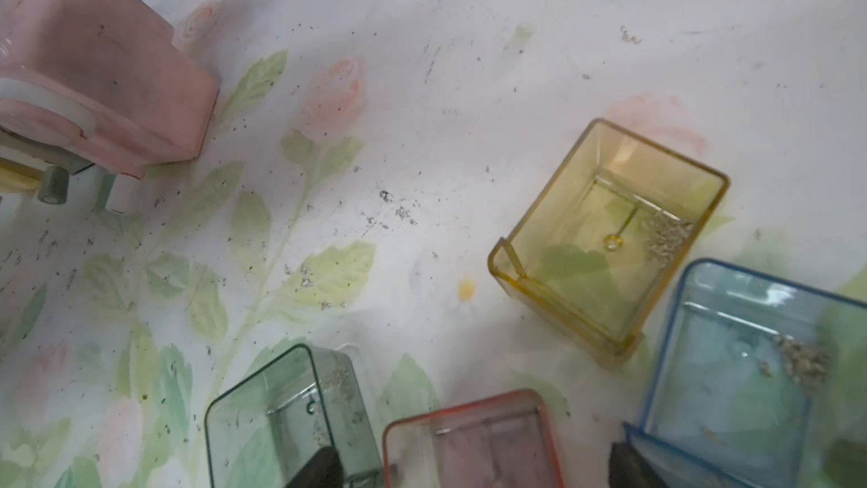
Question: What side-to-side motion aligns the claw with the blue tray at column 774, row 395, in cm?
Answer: right 8.8

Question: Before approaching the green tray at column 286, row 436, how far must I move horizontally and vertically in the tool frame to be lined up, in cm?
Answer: left 7.8, then down 4.8

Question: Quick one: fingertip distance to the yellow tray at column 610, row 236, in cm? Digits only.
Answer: 8.5

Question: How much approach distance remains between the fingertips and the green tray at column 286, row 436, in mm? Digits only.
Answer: 44

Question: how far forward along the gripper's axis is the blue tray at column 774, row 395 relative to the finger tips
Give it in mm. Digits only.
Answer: 20

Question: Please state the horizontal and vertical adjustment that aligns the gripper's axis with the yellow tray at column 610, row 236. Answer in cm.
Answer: right 4.9, then up 2.8

